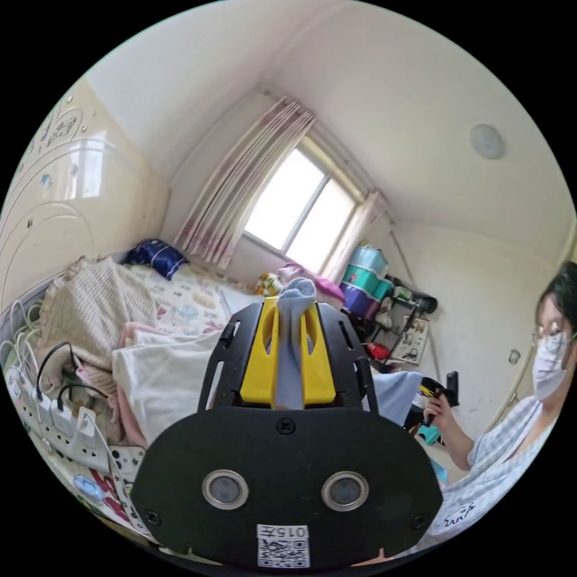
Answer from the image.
Input: Is it pixel (279, 149) or pixel (431, 282) that's farther from the camera?
Output: Pixel (431, 282).
Input: Is it pixel (150, 298) or pixel (375, 183) that's farther from the camera?
Output: Pixel (375, 183).
Input: Is it pixel (392, 327) or pixel (324, 296) that's farther from the camera?
Output: Pixel (392, 327).
Input: How far does pixel (279, 149) sit from pixel (150, 298)? No need to be exact.
Output: 7 feet.
